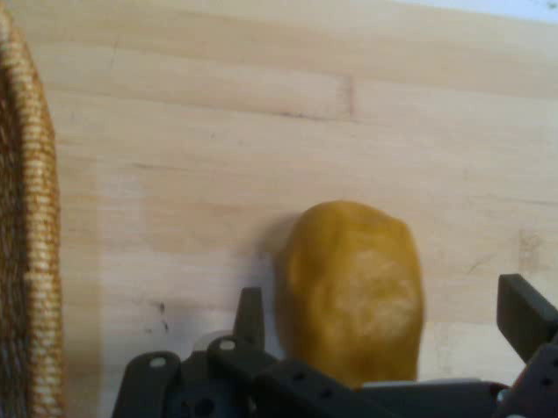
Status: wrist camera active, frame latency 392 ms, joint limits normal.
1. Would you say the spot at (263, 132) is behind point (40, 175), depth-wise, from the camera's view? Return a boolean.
True
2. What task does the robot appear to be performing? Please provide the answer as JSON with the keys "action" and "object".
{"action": "reaching to pick up", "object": "yellow-brown, potato-like item"}
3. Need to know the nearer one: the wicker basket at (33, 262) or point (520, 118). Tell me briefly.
The wicker basket at (33, 262) is closer to the camera.
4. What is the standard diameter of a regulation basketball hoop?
A regulation basketball hoop has an inside diameter of 18 inches, or approximately 46 centimetres.
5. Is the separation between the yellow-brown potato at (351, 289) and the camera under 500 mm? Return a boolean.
True
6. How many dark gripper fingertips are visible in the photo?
Two dark gripper fingertips are visible.
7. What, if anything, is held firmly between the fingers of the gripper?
Nothing appears to be held
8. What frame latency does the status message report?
392 ms
